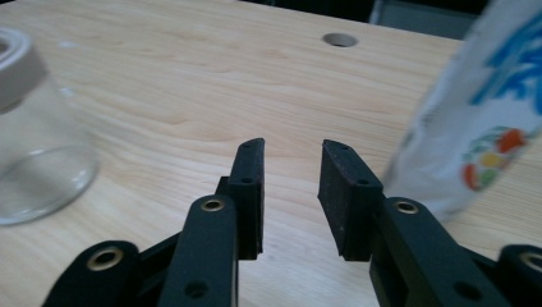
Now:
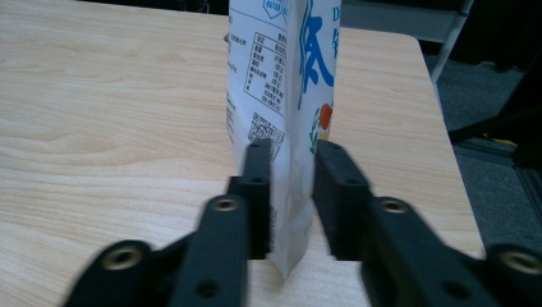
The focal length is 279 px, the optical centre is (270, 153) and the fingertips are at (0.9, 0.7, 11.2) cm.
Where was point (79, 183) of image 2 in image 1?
[208, 171]
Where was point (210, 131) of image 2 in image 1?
[325, 133]
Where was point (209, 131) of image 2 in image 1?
[324, 133]
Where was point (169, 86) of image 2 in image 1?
[276, 82]
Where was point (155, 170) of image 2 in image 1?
[278, 168]
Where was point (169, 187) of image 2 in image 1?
[295, 187]
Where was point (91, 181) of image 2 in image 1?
[218, 170]
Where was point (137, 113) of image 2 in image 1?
[250, 106]
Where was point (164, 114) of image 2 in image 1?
[276, 111]
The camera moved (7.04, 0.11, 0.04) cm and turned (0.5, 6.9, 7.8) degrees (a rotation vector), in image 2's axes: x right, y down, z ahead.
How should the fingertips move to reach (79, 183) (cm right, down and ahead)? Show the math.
Same point in image 1: (208, 171)
Lens distortion: small
With the camera's turn undone = (208, 171) rotated by (-0.5, -6.9, -7.8) degrees = (175, 185)
Parallax in x = 175 - 79 = 96 px
Pixels from centre = 175 - 270 = -95 px
Depth = (focal length * move right - pixels from centre * move ahead) / parallax = (279 * 7.04 - (-95) * 0.04) / 96 = (1964.16 - (-3.8)) / 96 = 1967.96 / 96 = 20.5 cm
Right of the camera = (x - centre x) * depth / focal length = (79 - 270) * 20.5 / 279 = -14.0 cm
Down from the camera = (y - centre y) * depth / focal length = (183 - 153) * 20.5 / 279 = 2.2 cm
From the fingertips = (right, down, depth) - fingertips = (-14.0, 2.2, 20.5) - (0.9, 0.7, 11.2) = (-14.9, 1.5, 9.3) cm
Is that point where the fingertips would close? no
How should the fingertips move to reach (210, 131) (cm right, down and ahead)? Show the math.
Same point in image 1: (325, 133)
Lens distortion: small
With the camera's turn undone = (325, 133) rotated by (-0.5, -6.9, -7.8) degrees = (288, 131)
Parallax in x = 288 - 210 = 78 px
Pixels from centre = 288 - 270 = 18 px
Depth = (focal length * move right - pixels from centre * move ahead) / parallax = (279 * 7.04 - 18 * 0.04) / 78 = (1964.16 - 0.72) / 78 = 1963.44 / 78 = 25.2 cm
Right of the camera = (x - centre x) * depth / focal length = (210 - 270) * 25.2 / 279 = -5.4 cm
Down from the camera = (y - centre y) * depth / focal length = (131 - 153) * 25.2 / 279 = -2.0 cm
From the fingertips = (right, down, depth) - fingertips = (-5.4, -2.0, 25.2) - (0.9, 0.7, 11.2) = (-6.3, -2.7, 14.0) cm
Is that point where the fingertips would close? no
